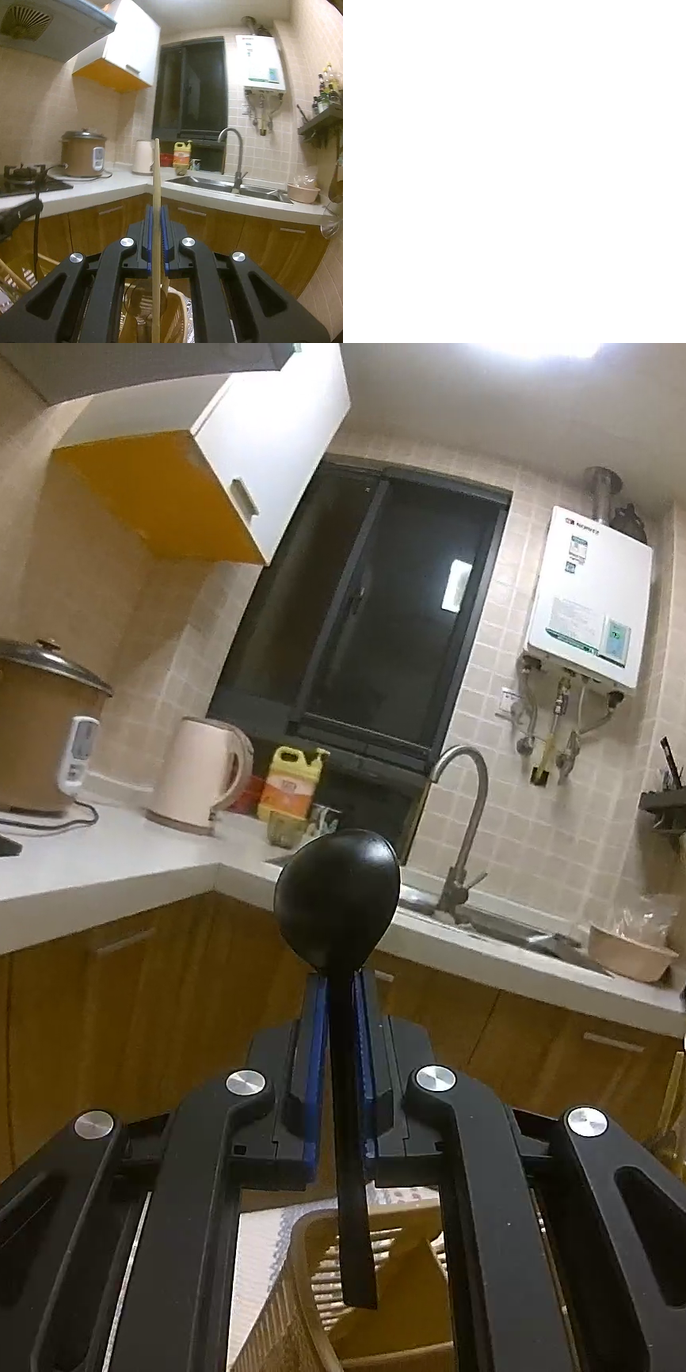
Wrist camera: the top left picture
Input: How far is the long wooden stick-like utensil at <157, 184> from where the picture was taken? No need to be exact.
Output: 5in
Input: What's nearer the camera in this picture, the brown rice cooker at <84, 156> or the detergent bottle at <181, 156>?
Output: the brown rice cooker
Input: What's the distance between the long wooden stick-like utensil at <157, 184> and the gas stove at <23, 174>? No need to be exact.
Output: 28in
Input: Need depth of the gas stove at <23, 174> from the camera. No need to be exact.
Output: 19in
